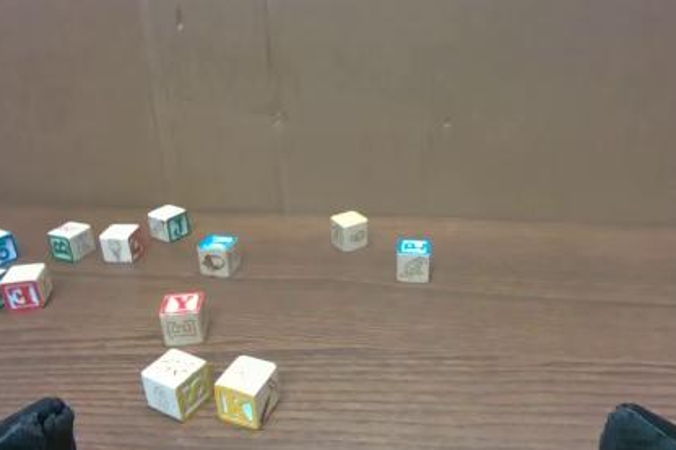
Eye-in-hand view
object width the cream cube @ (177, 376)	4.3 centimeters
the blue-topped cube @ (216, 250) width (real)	3.8 centimeters
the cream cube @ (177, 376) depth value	33.5 centimeters
